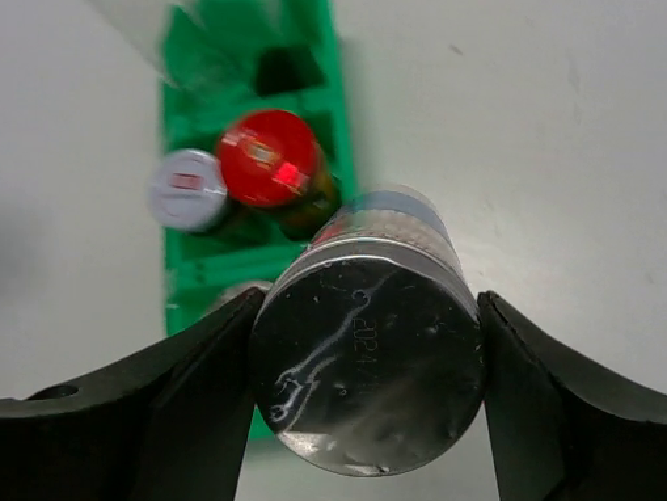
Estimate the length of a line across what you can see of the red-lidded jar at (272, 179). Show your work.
Physical size ≈ 6.2 cm
Edge pixels: (233, 199), (322, 154)
Size in the image = √((322 - 233)² + (199 - 154)²) = 100 px
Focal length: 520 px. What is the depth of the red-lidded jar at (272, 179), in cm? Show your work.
Distance from the camera = focal length · physical size / size in the image = 520 · 6.2 / 100 = 32.2 cm
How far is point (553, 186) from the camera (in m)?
0.44
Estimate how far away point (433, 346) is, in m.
0.12
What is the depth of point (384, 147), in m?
0.46
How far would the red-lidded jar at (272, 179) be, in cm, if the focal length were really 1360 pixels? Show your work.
Distance from the camera = focal length · physical size / size in the image = 1360 · 6.2 / 100 = 84.3 cm
